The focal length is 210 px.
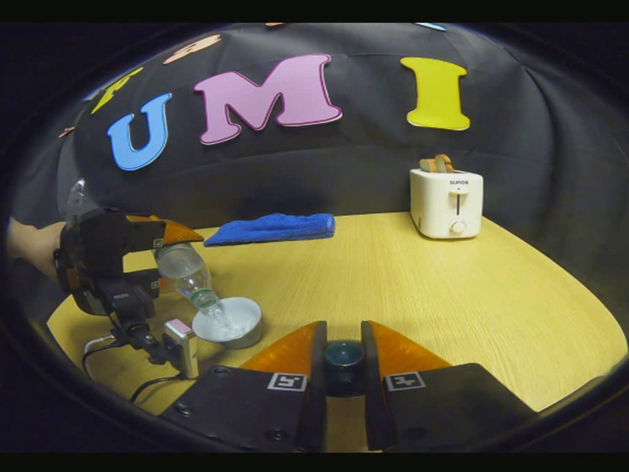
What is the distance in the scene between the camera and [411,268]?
294 mm

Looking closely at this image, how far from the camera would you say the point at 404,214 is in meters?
0.53

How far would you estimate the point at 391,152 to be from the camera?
0.45 m

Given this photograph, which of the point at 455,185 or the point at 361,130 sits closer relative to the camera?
the point at 455,185

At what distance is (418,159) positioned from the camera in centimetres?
45.4

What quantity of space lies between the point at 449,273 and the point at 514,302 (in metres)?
0.12

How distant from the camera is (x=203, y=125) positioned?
42.9 cm

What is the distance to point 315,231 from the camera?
1.525 ft

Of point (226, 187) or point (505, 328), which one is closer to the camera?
point (505, 328)

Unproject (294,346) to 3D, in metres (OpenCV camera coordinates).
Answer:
(-0.013, 0.067, 0.100)

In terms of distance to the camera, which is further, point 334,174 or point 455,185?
point 334,174

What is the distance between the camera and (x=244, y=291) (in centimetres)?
30.4

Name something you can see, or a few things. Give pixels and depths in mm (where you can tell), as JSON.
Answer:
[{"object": "towel", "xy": [271, 227], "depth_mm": 523}, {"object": "toaster", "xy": [446, 203], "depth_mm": 333}, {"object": "teacup", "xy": [228, 321]}, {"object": "table", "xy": [439, 293], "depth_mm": 228}]

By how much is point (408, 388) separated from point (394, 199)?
1.781 ft

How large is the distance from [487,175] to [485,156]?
0.07m

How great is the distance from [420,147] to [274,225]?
430mm

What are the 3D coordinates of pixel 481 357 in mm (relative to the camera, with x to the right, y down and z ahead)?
(159, 131, 118)

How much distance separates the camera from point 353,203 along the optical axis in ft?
1.82
